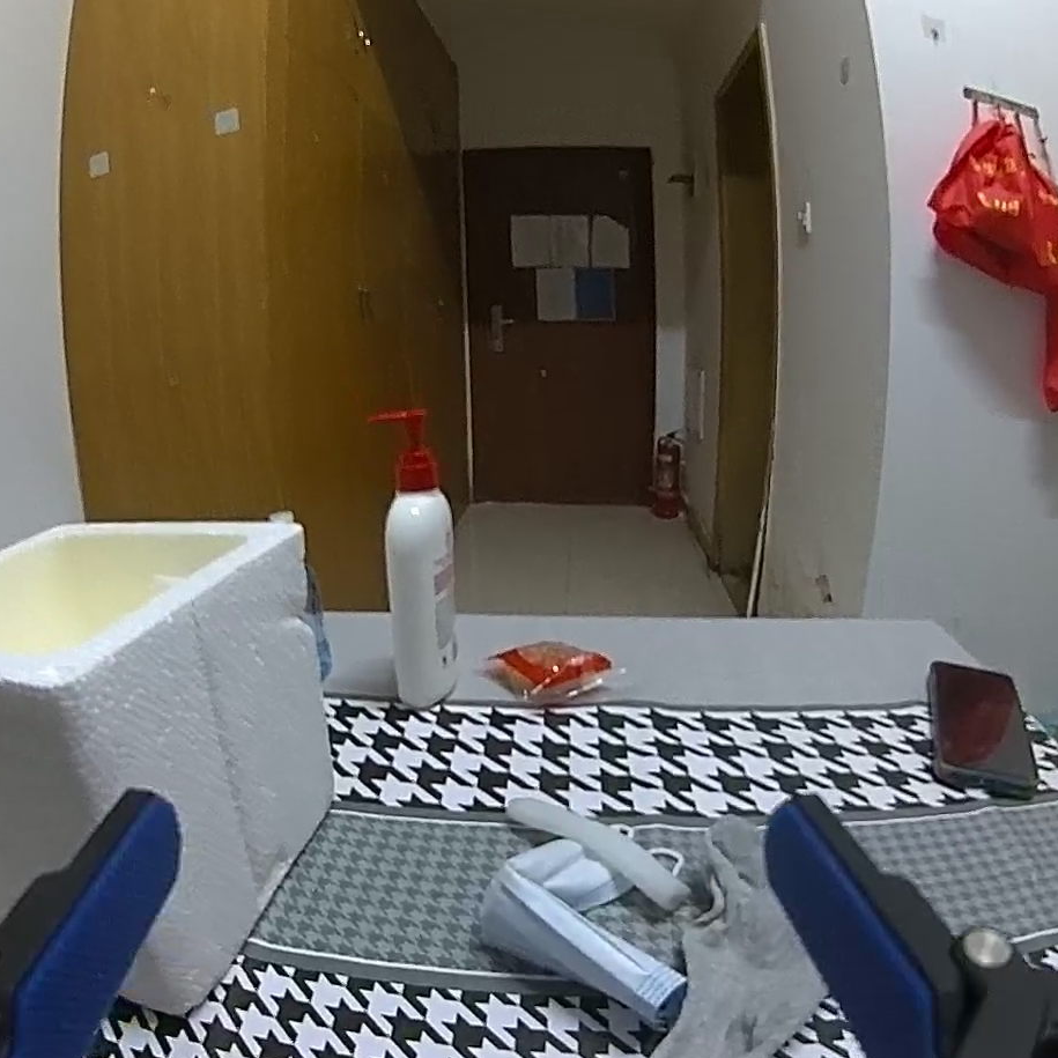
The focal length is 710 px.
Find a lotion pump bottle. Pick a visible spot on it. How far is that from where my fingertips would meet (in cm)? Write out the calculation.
Where the fingertips would meet: at (476, 788), depth ≈ 12.9 cm
Lotion pump bottle: at (421, 593), depth ≈ 46.1 cm
Forward = object depth - fingertip depth = 46.1 - 12.9 = 33.2 cm
Right of the fingertips ≈ -3.3 cm
Down from the fingertips ≈ -3.6 cm
Total distance = sqrt(forward^2 + right^2 + down^2) = sqrt(33.2^2 + (-3.3)^2 + (-3.6)^2) = 33.6 cm
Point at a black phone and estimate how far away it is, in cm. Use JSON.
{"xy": [982, 726], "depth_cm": 38.9}
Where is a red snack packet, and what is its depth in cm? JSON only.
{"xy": [548, 671], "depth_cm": 49.0}
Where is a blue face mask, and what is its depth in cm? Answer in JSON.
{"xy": [575, 923], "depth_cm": 24.6}
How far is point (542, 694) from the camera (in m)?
0.474
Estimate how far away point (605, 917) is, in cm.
29.9
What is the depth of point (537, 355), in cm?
375.7
